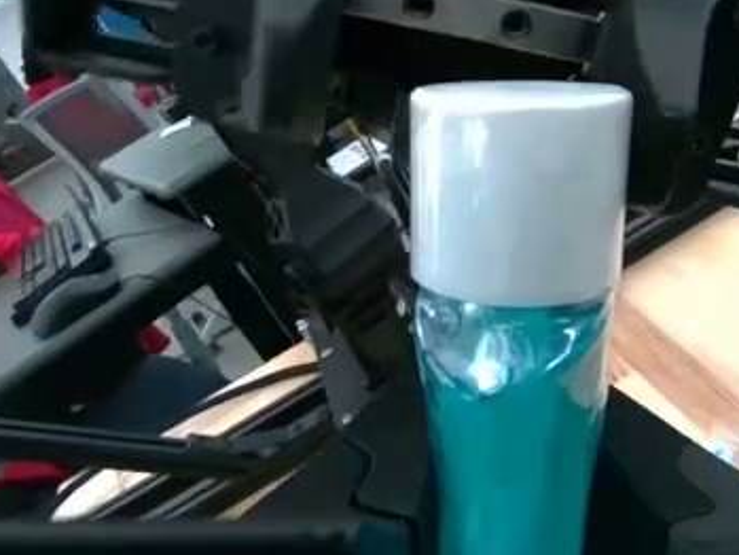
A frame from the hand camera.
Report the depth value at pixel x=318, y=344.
approximately 623 millimetres

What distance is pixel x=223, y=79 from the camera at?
approximately 134 millimetres

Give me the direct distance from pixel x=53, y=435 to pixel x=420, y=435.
approximately 488 millimetres

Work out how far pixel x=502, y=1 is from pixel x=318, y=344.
approximately 510 millimetres

